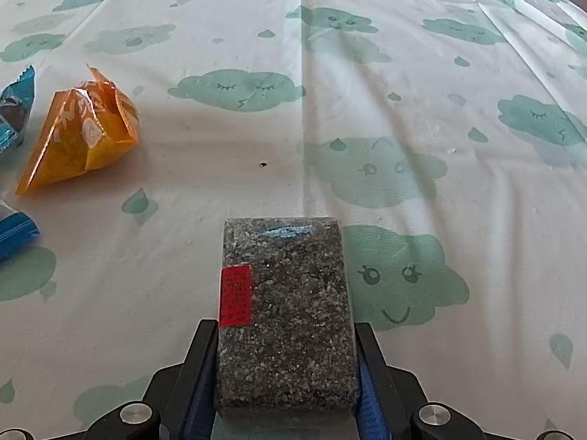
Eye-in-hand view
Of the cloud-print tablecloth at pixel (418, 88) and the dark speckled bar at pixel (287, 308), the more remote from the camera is the cloud-print tablecloth.
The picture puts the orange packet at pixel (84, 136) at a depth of 16.3 cm.
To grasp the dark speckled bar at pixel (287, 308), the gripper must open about 3.4 cm.
